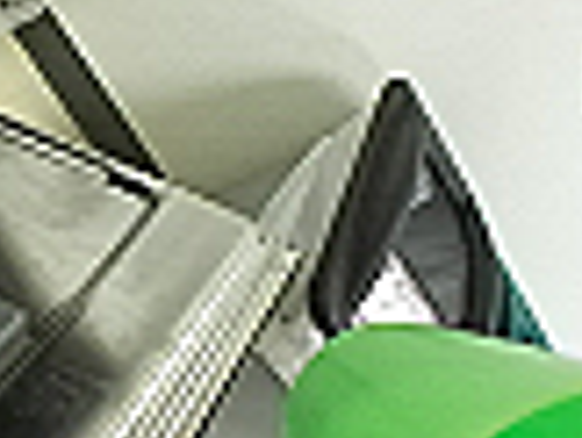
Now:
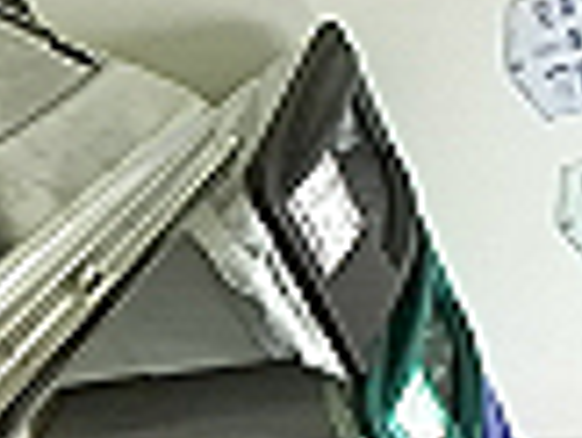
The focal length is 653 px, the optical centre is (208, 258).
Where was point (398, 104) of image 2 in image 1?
[474, 151]
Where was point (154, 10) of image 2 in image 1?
[215, 67]
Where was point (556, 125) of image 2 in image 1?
out of view
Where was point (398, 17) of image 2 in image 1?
[470, 64]
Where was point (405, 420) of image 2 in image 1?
out of view
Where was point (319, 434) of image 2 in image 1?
out of view
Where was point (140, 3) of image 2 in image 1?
[200, 61]
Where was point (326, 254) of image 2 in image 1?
hidden
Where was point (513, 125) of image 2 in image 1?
out of view
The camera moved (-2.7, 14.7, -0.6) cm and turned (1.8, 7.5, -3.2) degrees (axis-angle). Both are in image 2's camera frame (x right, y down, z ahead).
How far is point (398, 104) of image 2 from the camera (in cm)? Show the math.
Match in image 1: (474, 151)
Lens distortion: small
With the camera's turn undone = (474, 151) rotated by (-1.8, -7.5, 3.2) degrees = (383, 188)
Shift in y = 188 - 104 = 84 px
Pixels from centre = 188 - 258 = -70 px
Depth = (focal length * move down - pixels from centre * move ahead) / shift = (653 * 14.7 - (-70) * (-0.6)) / 84 = (9599.1 - 42) / 84 = 9557.1 / 84 = 113.8 cm
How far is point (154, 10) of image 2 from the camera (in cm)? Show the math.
Match in image 1: (215, 67)
Lens distortion: small
With the camera's turn undone = (215, 67) rotated by (-1.8, -7.5, 3.2) degrees = (140, 86)
Shift in y = 86 - 10 = 76 px
Pixels from centre = 86 - 258 = -172 px
Depth = (focal length * move down - pixels from centre * move ahead) / shift = (653 * 14.7 - (-172) * (-0.6)) / 76 = (9599.1 - 103.2) / 76 = 9495.9 / 76 = 124.9 cm
